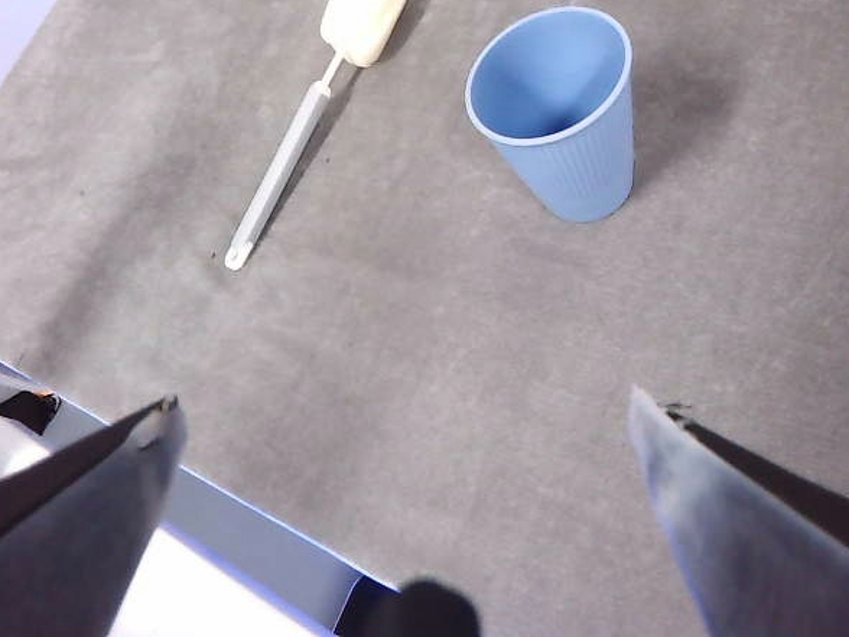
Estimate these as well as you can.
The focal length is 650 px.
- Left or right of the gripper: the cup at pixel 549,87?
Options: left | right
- right
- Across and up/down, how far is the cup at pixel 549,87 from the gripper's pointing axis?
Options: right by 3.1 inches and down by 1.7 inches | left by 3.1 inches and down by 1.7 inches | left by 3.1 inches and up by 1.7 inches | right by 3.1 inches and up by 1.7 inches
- right by 3.1 inches and up by 1.7 inches
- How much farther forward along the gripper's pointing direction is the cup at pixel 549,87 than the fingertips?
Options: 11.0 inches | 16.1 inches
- 11.0 inches
